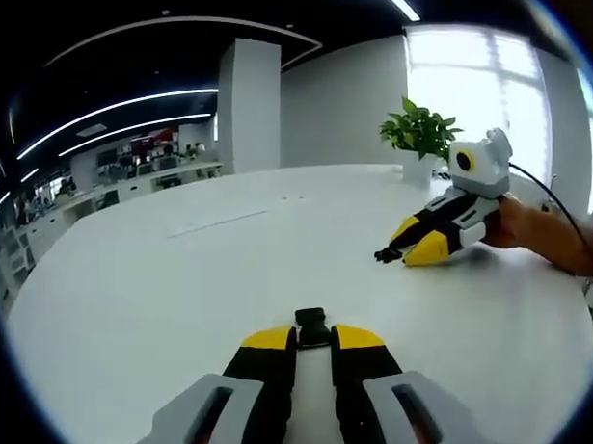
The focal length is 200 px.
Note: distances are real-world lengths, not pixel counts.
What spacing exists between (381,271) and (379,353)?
113mm

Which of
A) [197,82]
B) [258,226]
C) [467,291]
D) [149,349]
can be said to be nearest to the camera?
[149,349]

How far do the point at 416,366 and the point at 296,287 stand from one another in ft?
0.356

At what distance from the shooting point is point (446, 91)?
1.430 metres

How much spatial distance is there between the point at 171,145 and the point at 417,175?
17.780 ft

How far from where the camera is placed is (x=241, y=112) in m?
2.243

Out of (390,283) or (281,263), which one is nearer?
(390,283)

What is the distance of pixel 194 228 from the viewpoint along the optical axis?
28.2cm

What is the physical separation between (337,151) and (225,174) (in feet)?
5.334

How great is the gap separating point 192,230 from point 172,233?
3.6 centimetres

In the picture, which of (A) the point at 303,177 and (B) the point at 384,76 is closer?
(A) the point at 303,177

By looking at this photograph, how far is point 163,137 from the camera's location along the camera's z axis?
405.1 cm

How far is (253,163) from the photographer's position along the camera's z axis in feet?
8.270

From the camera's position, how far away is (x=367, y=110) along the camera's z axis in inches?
88.79

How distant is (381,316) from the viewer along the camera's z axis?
0.391ft

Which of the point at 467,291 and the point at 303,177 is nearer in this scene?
the point at 467,291

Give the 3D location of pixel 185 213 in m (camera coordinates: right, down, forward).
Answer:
(-0.219, -0.019, 0.361)

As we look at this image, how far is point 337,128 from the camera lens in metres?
2.708

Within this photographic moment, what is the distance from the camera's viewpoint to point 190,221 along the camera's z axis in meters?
0.315

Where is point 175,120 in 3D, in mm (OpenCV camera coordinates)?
(-3124, -2628, 4115)

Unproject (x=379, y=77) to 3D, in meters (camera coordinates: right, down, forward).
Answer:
(1.026, -1.873, 1.969)

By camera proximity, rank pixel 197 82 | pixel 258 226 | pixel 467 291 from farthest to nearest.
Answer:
pixel 197 82
pixel 258 226
pixel 467 291

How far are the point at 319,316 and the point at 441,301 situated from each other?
0.100 m
